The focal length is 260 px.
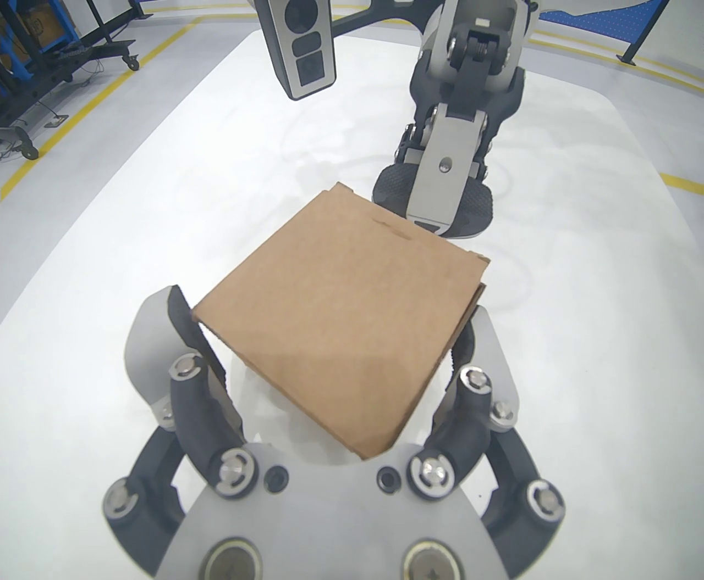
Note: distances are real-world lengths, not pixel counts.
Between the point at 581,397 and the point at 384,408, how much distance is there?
164 mm

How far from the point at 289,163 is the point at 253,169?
0.035 meters

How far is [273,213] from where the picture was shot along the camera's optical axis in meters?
0.221

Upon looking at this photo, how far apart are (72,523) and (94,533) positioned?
0.56 inches

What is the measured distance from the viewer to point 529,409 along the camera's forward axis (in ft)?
0.510

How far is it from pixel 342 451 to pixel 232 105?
1.203ft

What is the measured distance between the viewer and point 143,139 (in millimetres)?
1293

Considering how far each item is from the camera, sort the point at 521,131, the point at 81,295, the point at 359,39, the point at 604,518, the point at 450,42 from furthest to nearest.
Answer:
the point at 359,39
the point at 521,131
the point at 81,295
the point at 604,518
the point at 450,42

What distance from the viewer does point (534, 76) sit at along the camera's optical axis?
1.243 ft

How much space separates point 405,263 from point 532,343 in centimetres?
13.4

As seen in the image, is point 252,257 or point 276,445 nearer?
point 252,257

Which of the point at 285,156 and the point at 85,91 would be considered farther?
the point at 85,91

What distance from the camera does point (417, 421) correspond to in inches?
5.93

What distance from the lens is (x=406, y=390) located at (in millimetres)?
86

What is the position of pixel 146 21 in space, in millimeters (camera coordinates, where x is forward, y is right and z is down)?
(2231, -1826, -2626)

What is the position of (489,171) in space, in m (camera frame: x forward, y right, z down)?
(0.260, 0.155, -0.125)

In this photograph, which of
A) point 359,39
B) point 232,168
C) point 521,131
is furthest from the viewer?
point 359,39

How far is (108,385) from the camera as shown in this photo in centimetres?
15.2

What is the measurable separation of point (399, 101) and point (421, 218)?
0.936 ft

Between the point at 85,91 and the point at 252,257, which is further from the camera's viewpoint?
the point at 85,91

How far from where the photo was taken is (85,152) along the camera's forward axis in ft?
4.108

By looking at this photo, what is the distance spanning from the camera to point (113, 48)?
5.102ft

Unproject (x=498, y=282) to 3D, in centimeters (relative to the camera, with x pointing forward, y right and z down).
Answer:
(19.8, 12.4, -0.9)
